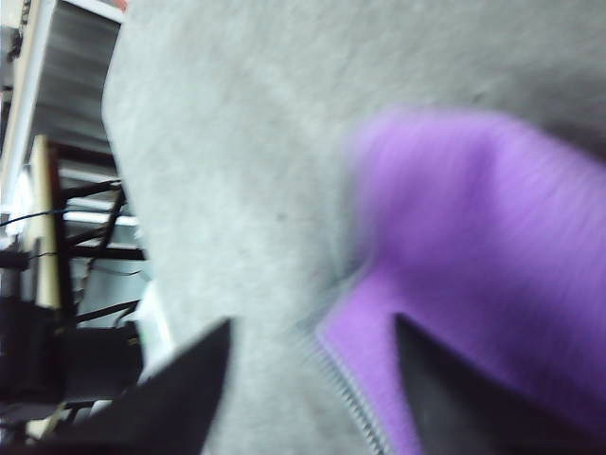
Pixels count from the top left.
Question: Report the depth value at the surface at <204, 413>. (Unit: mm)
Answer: Measured from the camera, the surface at <204, 413> is 100 mm away.

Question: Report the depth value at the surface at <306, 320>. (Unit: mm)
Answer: Measured from the camera, the surface at <306, 320> is 208 mm away.

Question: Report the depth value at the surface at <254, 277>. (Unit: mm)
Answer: Measured from the camera, the surface at <254, 277> is 249 mm away.

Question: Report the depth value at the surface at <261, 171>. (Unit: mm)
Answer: Measured from the camera, the surface at <261, 171> is 256 mm away.

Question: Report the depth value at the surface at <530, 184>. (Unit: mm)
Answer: Measured from the camera, the surface at <530, 184> is 125 mm away.

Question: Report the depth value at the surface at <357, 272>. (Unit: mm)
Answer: Measured from the camera, the surface at <357, 272> is 180 mm away.

